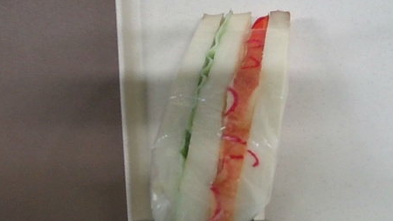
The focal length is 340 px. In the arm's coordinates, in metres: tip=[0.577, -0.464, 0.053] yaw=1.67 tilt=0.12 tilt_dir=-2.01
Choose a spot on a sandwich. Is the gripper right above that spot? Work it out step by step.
Sandwich: at (222, 144)
Spot straight below the gripper: (211, 204)
Offset right in the picture ≈ 0.010 m
Offset up in the picture ≈ 0.037 m
Picture right, in the arm's axes = (cos(yaw), sin(yaw)) = (cos(1.67), sin(1.67)) = (-0.099, 0.995)
Picture up, in the arm's axes = (-sin(yaw), cos(yaw)) = (-0.995, -0.099)
Move = offset right × picture right + offset up × picture up = 0.010 × (-0.099, 0.995) + 0.037 × (-0.995, -0.099) = (-0.038, 0.006) m
New position = tip + move = (0.577, -0.464) + (-0.038, 0.006) = (0.539, -0.458) m
Distance to move = √((-0.038)² + 0.006²) = 0.038 m
Lined up (within 0.02 m)? 0.038 ≥ 0.02, so no
